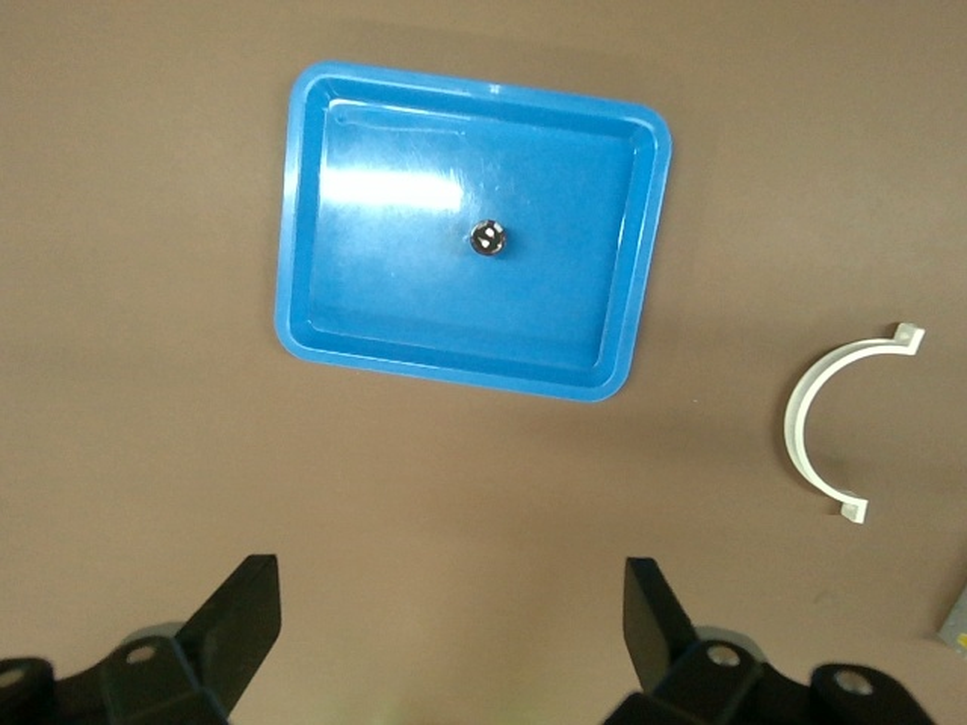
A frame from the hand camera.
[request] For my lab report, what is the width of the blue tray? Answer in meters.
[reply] approximately 0.330m
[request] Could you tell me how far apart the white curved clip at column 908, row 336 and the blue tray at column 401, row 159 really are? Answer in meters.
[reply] approximately 0.495m
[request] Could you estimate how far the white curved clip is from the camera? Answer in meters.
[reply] approximately 0.536m
